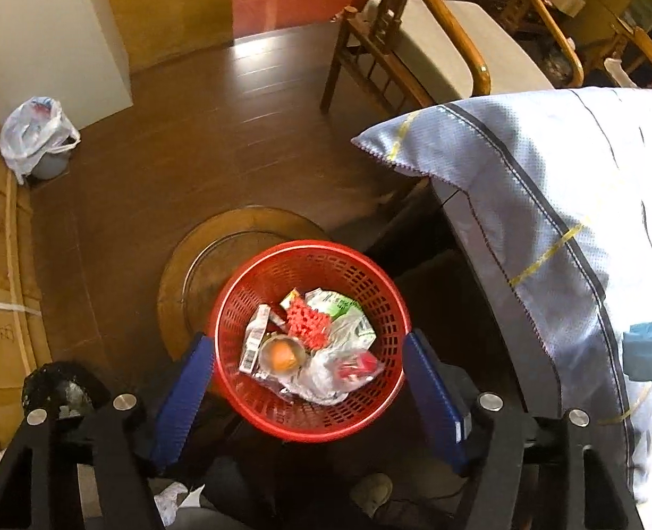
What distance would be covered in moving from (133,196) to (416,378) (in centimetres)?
104.6

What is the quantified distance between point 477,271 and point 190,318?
40.6 cm

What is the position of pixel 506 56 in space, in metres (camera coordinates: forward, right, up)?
(0.655, 0.502, 0.554)

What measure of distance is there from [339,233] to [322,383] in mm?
667

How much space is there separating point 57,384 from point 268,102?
114.5cm

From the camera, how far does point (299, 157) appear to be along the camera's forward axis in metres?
1.03

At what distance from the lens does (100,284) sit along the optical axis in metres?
0.80

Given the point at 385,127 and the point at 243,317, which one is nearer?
the point at 385,127

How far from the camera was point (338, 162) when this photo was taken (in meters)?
1.05

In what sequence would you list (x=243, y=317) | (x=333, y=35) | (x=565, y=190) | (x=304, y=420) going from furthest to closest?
(x=333, y=35) → (x=243, y=317) → (x=304, y=420) → (x=565, y=190)

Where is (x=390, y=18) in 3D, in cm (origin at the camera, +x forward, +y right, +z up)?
(57.6, 15.5, 55.3)

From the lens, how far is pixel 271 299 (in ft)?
1.50

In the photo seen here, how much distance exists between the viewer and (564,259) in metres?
0.18

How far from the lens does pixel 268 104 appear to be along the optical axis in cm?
108.7

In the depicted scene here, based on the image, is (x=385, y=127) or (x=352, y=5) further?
(x=352, y=5)

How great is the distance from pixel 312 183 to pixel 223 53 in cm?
78.8

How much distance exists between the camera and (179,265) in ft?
1.62

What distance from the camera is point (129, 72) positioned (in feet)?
3.38

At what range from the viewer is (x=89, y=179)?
0.87 meters

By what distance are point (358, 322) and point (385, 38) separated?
65.6cm

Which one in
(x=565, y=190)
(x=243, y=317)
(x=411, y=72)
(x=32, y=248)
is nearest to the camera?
(x=565, y=190)

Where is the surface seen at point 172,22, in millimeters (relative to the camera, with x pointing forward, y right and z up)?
(1002, -647, 1041)

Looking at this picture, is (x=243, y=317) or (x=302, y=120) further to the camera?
(x=302, y=120)
